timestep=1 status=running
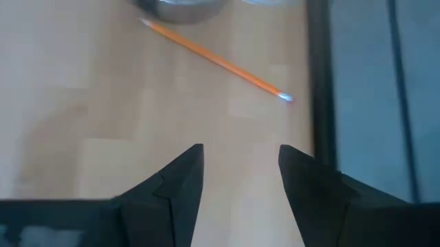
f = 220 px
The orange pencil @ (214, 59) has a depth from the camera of 24.4 centimeters.
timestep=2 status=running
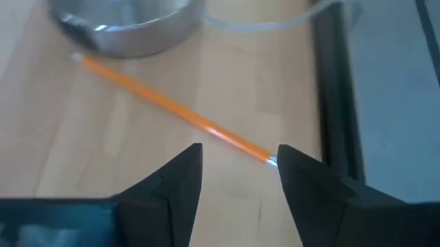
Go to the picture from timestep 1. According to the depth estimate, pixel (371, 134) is 28.7 centimeters from the camera.
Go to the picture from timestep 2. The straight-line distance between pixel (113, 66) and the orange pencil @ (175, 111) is 6.3 centimeters.
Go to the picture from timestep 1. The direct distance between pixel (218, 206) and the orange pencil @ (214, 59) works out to 15.6 centimeters.
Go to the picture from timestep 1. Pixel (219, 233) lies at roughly 21.8 centimeters from the camera.
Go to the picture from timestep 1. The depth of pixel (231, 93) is 24.5 centimeters.
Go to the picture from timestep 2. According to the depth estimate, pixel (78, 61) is 17.4 centimeters from the camera.
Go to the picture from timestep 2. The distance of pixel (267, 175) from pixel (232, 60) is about 9.9 centimeters.
